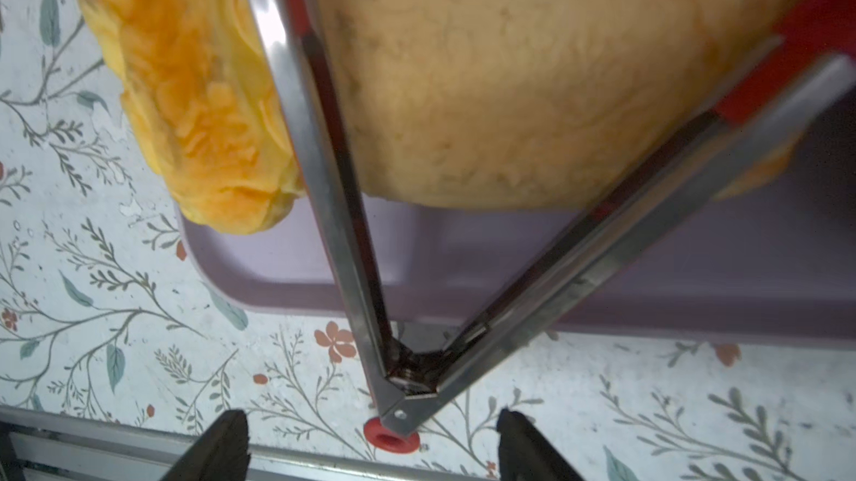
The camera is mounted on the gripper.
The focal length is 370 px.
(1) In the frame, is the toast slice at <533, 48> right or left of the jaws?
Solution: Right
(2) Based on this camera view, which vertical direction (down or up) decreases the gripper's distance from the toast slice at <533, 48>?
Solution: Up
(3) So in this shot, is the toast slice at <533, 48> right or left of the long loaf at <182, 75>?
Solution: Right
